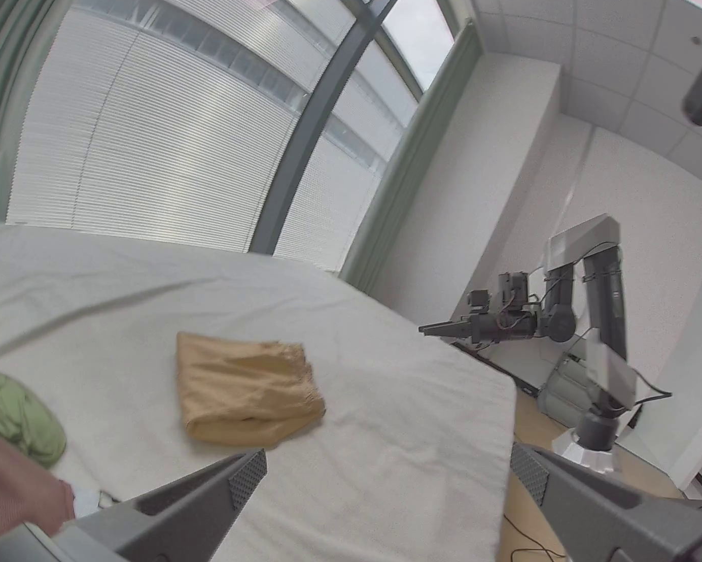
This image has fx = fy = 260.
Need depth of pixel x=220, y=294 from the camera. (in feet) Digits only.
2.5
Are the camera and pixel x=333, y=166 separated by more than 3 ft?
yes
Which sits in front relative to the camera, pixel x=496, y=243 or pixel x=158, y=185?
pixel x=158, y=185
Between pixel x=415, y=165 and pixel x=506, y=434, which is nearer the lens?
pixel x=506, y=434
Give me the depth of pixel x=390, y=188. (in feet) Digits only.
6.6
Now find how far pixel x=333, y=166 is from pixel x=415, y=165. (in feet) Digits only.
2.6
